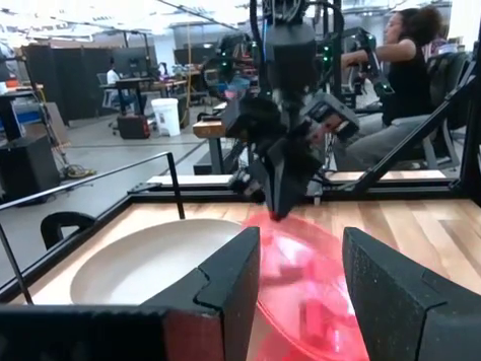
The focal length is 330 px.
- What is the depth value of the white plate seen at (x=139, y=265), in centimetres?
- ~39.6 centimeters.
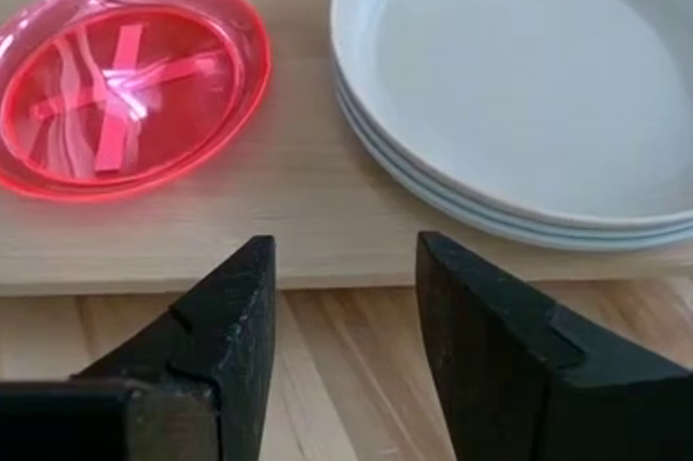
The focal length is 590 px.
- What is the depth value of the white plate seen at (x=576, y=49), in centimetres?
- ~28.1 centimeters.
